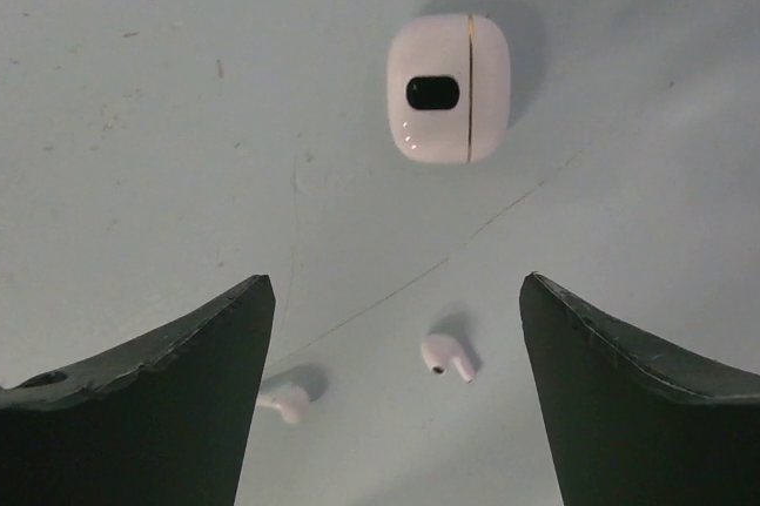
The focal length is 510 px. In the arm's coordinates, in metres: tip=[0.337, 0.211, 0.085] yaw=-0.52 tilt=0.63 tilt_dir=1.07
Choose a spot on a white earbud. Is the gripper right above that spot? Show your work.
White earbud: at (443, 352)
Spot straight below the gripper: (399, 224)
Gap right in the image: about 0.020 m
Gap up in the image: about -0.057 m
Image right, in the arm's axes = (cos(yaw), sin(yaw)) = (cos(-0.52), sin(-0.52)) = (0.868, -0.497)
Image up, in the arm's axes = (-sin(yaw), cos(yaw)) = (0.497, 0.868)
Move = gap right * image right + gap up * image up = 0.020 * (0.868, -0.497) + (-0.057) * (0.497, 0.868) = (-0.011, -0.059) m
New position = tip + move = (0.337, 0.211) + (-0.011, -0.059) = (0.326, 0.152) m
Length of the move = sqrt((-0.011)^2 + (-0.059)^2) = 0.060 m
Lined up (within 0.02 m)? 0.060 >= 0.02, so no
